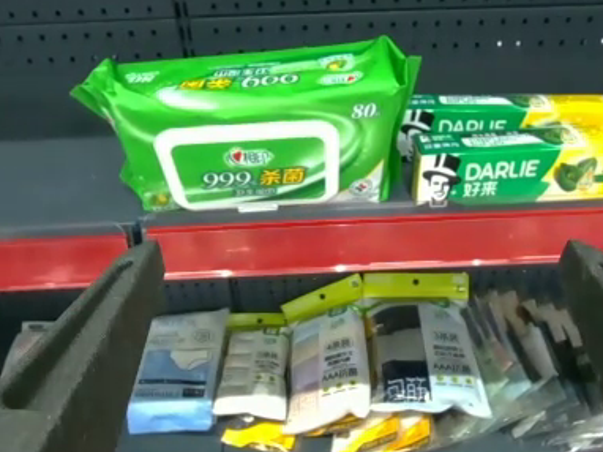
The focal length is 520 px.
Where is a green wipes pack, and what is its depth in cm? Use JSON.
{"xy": [259, 131], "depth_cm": 32.1}
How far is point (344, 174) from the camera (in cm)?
36.0
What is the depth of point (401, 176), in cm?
41.1
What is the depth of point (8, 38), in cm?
56.4
